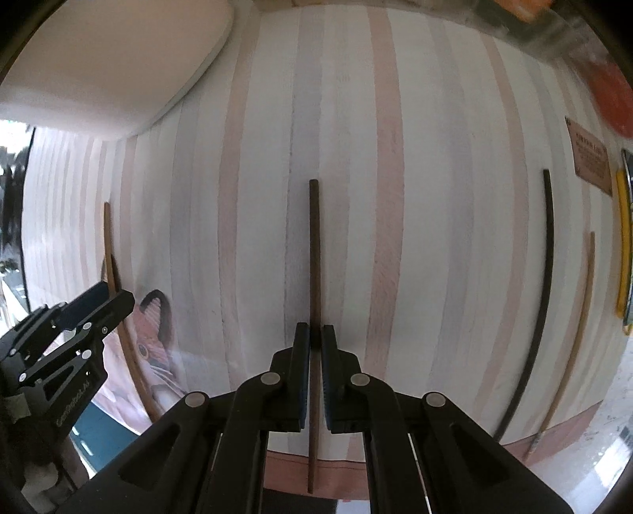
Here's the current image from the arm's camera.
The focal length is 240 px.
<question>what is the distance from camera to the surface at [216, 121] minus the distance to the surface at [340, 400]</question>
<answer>The gap is 1.8 inches.</answer>
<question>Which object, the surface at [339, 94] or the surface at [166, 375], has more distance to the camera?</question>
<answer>It would be the surface at [166, 375].</answer>
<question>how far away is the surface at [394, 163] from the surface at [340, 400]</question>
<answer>Around 4.0 inches, point to point.</answer>
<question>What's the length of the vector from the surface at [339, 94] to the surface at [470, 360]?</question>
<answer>That's roughly 6.4 inches.</answer>
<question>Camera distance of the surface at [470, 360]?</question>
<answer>Its depth is about 4.6 inches.</answer>
